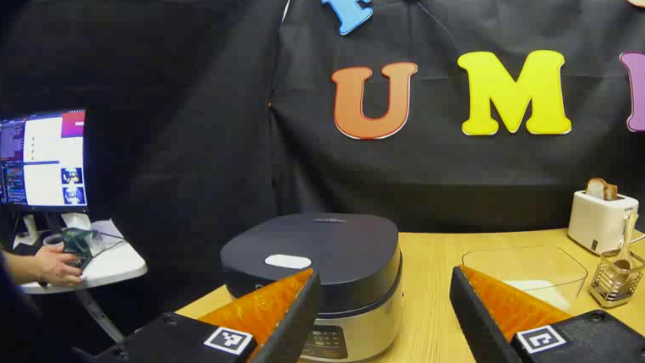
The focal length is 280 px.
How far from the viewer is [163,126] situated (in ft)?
2.706

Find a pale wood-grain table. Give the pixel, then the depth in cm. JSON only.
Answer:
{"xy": [428, 360], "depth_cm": 25.9}

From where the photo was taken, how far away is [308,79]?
37.36 inches

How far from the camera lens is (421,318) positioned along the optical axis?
36.6 centimetres

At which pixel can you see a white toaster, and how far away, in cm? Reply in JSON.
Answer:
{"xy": [601, 220], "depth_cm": 35.2}

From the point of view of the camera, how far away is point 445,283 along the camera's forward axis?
1.523ft

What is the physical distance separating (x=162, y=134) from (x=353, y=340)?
3.028ft

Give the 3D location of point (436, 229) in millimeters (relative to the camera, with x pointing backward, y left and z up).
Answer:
(-797, -360, -184)

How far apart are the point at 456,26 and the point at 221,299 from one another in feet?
3.417

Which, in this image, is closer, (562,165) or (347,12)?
(562,165)

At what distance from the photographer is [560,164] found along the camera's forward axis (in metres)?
0.534

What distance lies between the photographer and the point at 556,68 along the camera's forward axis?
1.564 feet

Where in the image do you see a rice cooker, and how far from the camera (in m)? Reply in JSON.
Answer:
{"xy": [326, 276], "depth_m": 0.234}

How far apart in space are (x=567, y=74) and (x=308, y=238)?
2.714 ft

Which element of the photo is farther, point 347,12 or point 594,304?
point 347,12

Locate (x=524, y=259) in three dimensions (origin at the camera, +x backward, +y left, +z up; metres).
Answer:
(-0.369, -0.354, -0.176)

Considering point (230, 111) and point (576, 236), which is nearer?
point (576, 236)

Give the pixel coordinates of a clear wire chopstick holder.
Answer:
(616, 281)

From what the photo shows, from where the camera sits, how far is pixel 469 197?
71.2cm

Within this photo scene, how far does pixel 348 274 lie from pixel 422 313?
251mm

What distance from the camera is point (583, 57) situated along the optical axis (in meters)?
0.412

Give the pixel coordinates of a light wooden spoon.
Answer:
(625, 244)
